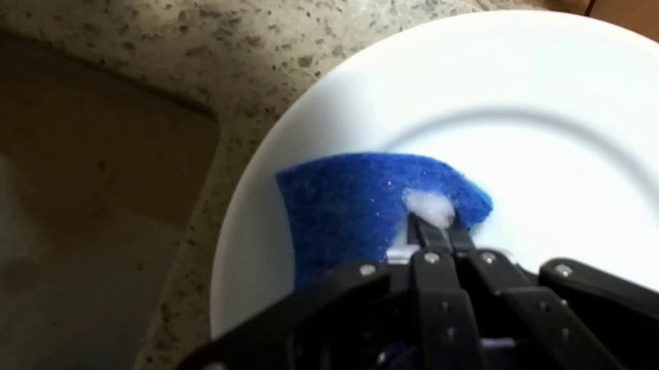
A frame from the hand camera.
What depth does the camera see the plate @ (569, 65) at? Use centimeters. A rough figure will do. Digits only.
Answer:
16
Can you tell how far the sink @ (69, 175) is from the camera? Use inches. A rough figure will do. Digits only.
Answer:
14
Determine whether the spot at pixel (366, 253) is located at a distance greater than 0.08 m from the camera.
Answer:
Yes
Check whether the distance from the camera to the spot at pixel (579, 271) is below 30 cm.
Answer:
Yes
